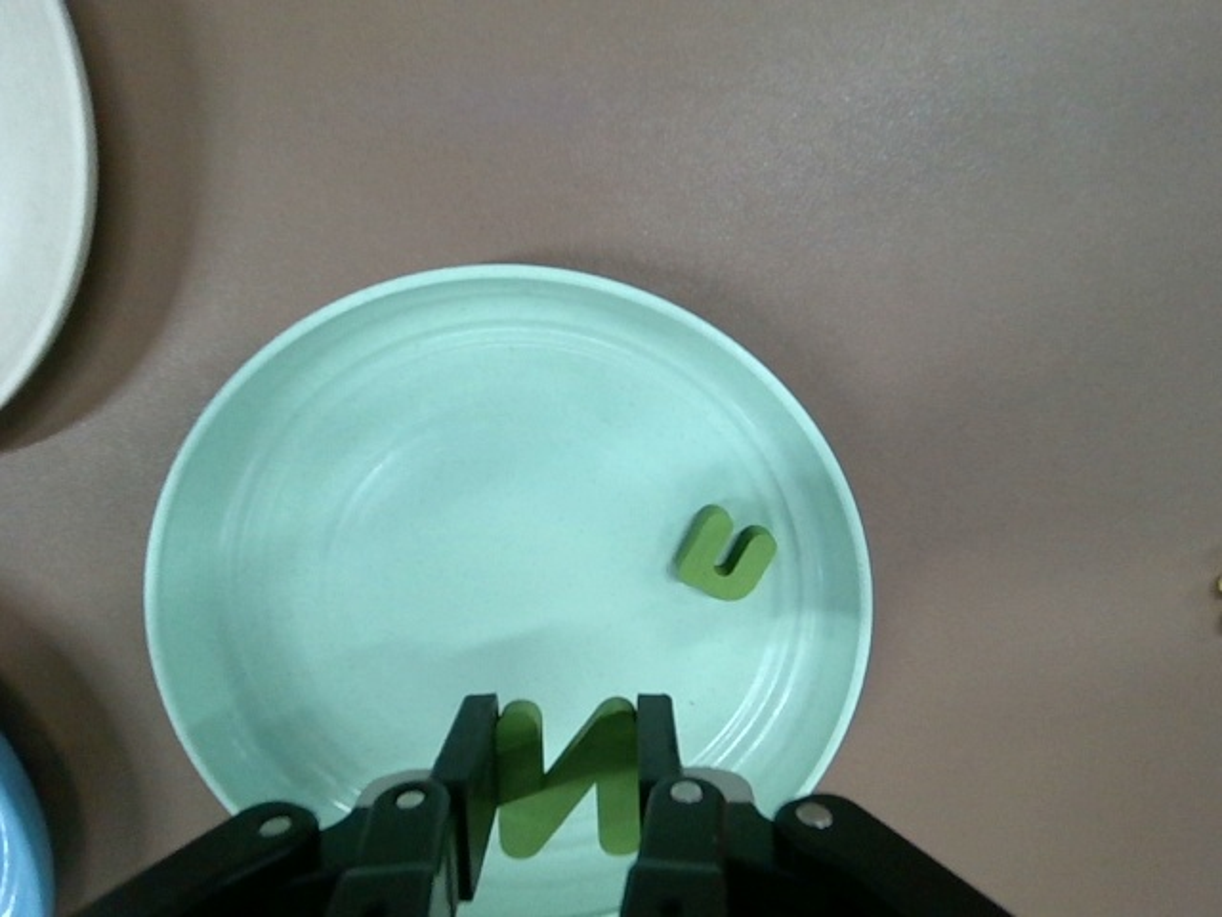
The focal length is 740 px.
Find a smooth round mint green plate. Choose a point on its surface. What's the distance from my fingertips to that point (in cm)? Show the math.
Where the fingertips would meet: pixel (566, 730), depth ≈ 16.4 cm
Smooth round mint green plate: pixel (430, 505), depth ≈ 21.7 cm
Ahead = object depth - fingertip depth = 21.7 - 16.4 = 5.3 cm
Right of the fingertips ≈ -4.3 cm
Down from the fingertips ≈ -4.7 cm
Straight-line distance = √(ahead² + right² + down²) = √(5.3² + (-4.3)² + (-4.7)²) = 8.3 cm
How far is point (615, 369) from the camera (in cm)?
20.6
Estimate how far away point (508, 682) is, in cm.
23.0
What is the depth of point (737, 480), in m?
0.215
